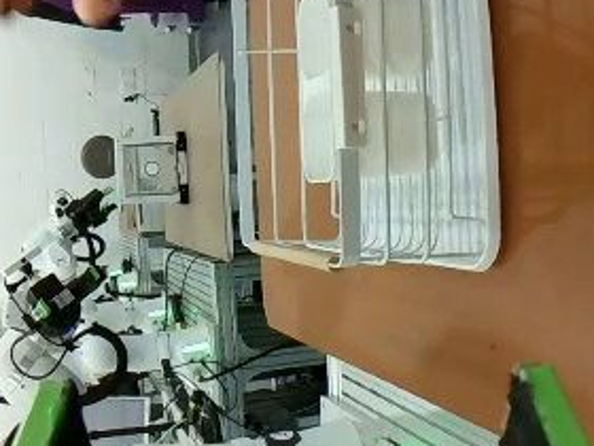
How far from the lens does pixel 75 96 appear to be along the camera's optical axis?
18.279 ft

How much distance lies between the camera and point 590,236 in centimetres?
53.0

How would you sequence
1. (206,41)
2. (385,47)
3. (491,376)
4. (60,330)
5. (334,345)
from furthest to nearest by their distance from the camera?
(206,41) → (60,330) → (334,345) → (491,376) → (385,47)

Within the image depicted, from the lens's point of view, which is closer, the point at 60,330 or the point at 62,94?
the point at 60,330

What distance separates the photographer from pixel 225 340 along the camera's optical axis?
2.187 meters

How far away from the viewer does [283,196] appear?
1189 millimetres

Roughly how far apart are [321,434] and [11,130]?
483.5cm

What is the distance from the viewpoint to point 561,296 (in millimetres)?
567

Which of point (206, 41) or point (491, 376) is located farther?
point (206, 41)

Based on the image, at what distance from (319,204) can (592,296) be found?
0.567 meters

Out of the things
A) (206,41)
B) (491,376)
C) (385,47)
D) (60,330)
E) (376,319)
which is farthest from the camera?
(206,41)

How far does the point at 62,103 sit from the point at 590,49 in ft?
17.865

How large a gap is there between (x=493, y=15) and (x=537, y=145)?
0.418 feet

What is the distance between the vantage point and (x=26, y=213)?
5.383 metres

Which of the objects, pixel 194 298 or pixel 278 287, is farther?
pixel 194 298

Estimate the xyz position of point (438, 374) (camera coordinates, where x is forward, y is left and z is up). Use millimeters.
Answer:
(761, -142, -154)

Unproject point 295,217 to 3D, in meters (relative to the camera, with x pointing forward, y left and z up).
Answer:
(1.143, 0.002, 0.008)

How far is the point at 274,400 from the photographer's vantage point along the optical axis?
256.7 centimetres

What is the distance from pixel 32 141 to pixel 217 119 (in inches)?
145.79

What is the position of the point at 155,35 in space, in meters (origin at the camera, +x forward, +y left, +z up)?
(5.789, 1.095, 1.450)

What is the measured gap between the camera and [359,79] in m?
0.568

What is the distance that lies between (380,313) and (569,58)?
0.423 meters

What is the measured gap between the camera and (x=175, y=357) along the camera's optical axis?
7.205ft
